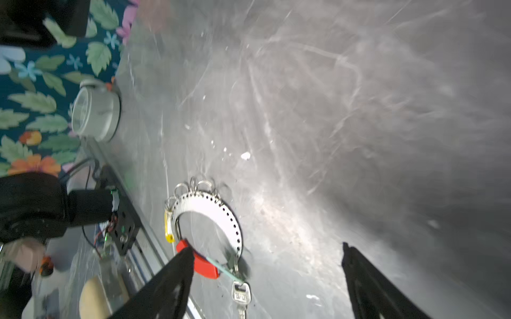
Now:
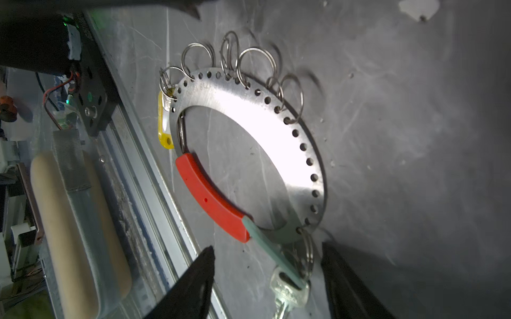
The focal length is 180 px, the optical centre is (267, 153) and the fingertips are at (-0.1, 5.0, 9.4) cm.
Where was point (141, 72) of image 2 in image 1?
[154, 205]
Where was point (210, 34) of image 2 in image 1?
[186, 178]
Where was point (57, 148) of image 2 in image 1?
[101, 270]
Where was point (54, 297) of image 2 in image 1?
out of view
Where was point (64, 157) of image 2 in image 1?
[105, 275]
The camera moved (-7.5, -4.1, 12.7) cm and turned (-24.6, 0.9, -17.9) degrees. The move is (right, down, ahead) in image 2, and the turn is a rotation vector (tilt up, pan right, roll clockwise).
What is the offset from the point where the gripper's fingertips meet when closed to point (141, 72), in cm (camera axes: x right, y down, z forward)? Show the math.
In image 1: (154, 205)
Lens distortion: small, but non-square pixels can throw off triangulation
Depth by eye ≈ 16.6 cm
Right of the camera ≈ -11.8 cm
Down from the camera ≈ -7.0 cm
Offset = (right, down, depth) − fingertips = (-11.8, -7.0, 16.6) − (-0.1, 5.0, 9.4) = (-11.7, -12.0, 7.2) cm
Would the fingertips close on that exact spot? no
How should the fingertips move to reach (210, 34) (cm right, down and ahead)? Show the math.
In image 1: (186, 178)
Lens distortion: small, but non-square pixels can throw off triangulation
Depth by eye ≈ 12.3 cm
Right of the camera ≈ -4.0 cm
Down from the camera ≈ -7.7 cm
Offset = (right, down, depth) − fingertips = (-4.0, -7.7, 12.3) − (-0.1, 5.0, 9.4) = (-3.9, -12.7, 2.9) cm
Would the fingertips close on that exact spot? no
